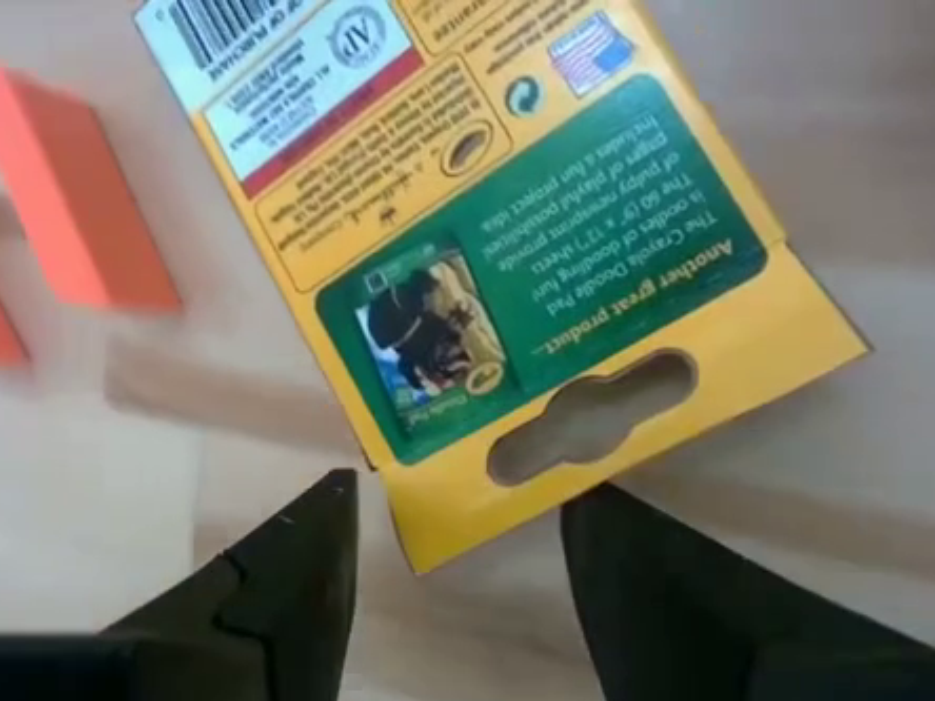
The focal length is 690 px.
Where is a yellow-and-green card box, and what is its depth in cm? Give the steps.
Pixel: (510, 219)
Endpoints: (283, 291), (688, 84)
Size in pixels = √((688 − 283)² + (291 − 84)²) = 455 px
Real size ≈ 6.8 cm
Depth = focal length × real size ÷ size in pixels = 690 × 6.8 ÷ 455 = 10.3 cm
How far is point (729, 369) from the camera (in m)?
0.091
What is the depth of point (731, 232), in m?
0.092
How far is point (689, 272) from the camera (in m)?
0.094
